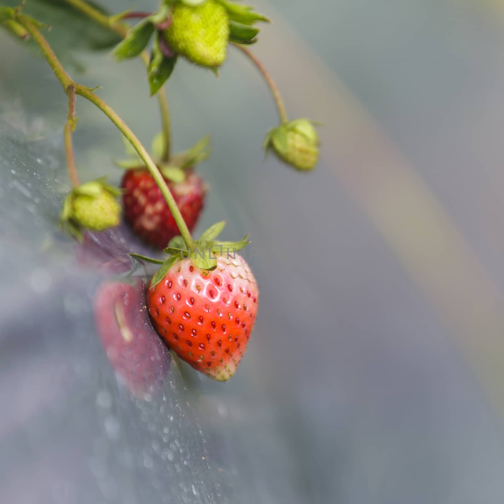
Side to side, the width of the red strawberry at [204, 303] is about 30mm.
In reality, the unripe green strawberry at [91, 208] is 17mm wide.
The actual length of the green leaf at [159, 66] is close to 16mm.
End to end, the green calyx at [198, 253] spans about 32mm.
